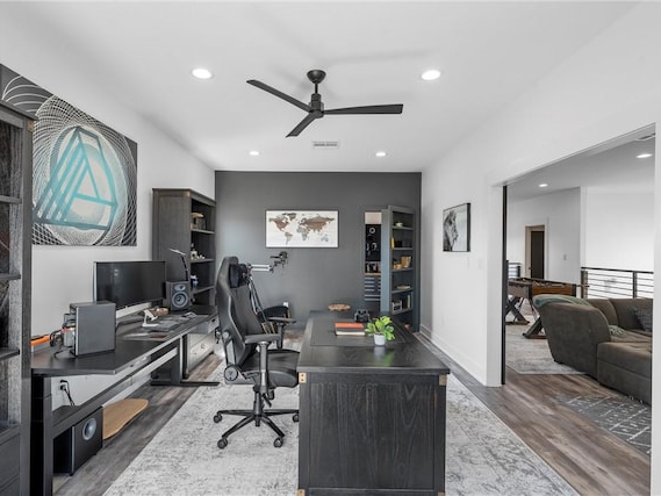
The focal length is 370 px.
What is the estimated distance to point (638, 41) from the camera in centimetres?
199

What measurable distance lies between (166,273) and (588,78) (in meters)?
3.84

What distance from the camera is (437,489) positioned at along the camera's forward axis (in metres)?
1.87

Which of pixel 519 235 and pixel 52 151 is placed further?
pixel 519 235

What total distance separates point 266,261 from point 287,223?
0.71m

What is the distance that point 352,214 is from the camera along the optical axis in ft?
19.7

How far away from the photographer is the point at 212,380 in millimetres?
3656

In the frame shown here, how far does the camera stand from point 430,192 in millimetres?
5568

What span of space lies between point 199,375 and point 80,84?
9.33 ft

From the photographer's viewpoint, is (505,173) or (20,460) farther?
(505,173)

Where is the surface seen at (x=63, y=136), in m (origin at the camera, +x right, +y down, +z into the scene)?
(-1.81, -0.76, 2.43)

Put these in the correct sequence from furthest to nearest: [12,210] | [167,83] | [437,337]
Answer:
[437,337] → [167,83] → [12,210]

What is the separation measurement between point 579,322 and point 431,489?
289 cm

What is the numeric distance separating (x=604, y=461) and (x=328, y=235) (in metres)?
4.31

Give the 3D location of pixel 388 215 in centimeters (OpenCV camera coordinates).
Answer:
(83, -47, 532)

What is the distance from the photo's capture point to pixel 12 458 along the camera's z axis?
1.59 m

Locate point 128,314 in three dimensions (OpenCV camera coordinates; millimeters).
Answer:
(-1815, 594, 3231)

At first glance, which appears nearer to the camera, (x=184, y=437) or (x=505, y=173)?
(x=184, y=437)

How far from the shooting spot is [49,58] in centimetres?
229

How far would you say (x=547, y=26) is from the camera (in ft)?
7.08

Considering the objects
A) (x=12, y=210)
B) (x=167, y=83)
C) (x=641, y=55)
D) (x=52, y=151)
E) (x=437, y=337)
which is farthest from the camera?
(x=437, y=337)

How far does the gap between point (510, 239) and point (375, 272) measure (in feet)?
18.5

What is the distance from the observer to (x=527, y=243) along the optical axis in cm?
919
